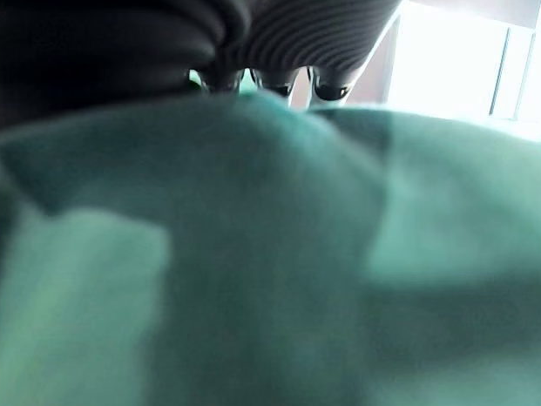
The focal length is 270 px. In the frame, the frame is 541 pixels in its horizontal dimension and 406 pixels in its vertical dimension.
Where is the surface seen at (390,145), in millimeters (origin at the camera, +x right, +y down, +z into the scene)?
(28, -13, 66)

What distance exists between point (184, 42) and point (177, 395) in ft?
0.217

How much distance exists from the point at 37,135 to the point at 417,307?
82 millimetres

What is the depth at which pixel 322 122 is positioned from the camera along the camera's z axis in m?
0.067

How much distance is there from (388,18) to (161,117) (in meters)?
0.060

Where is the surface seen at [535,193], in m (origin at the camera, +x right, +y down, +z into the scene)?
(0.055, -0.002, 0.058)

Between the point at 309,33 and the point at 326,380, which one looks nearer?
the point at 326,380

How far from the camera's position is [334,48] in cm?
7.5

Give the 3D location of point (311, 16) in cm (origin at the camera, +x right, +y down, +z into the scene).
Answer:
(0.9, -4.3, 6.6)

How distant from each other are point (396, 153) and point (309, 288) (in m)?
0.038

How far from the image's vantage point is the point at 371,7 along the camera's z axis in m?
0.067

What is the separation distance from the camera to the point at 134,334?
0.048 metres

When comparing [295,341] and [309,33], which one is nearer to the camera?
[295,341]

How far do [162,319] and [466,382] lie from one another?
0.051m

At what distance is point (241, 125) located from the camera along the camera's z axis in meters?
0.063

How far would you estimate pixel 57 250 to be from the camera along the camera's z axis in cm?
5.1

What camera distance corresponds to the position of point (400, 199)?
6.0 cm

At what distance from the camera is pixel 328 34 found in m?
0.072

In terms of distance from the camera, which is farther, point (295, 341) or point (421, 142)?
point (421, 142)

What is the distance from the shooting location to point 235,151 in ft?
0.200

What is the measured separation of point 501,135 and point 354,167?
0.037 meters
